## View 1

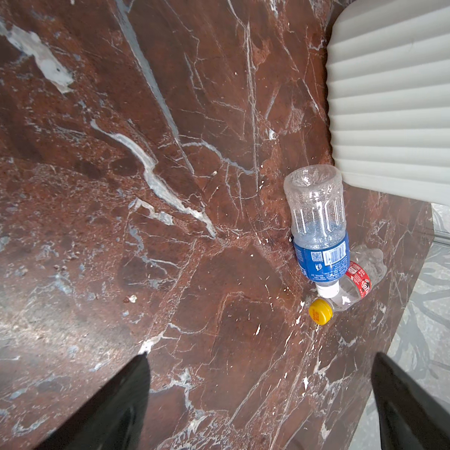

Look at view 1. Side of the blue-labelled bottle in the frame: right.
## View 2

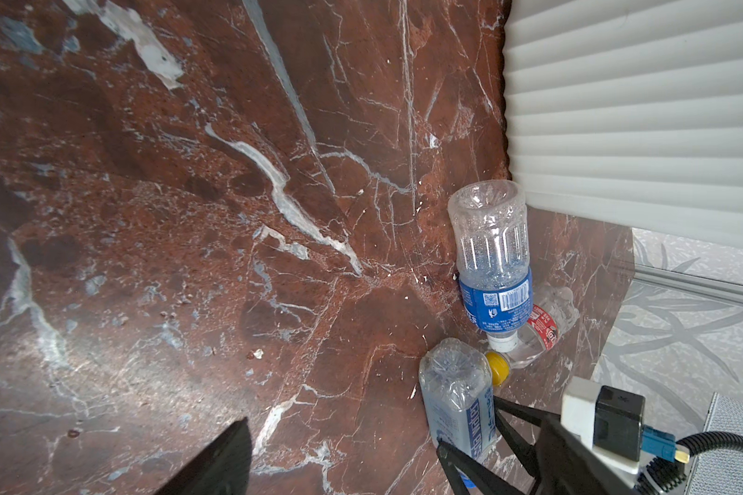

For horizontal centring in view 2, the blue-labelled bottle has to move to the left.
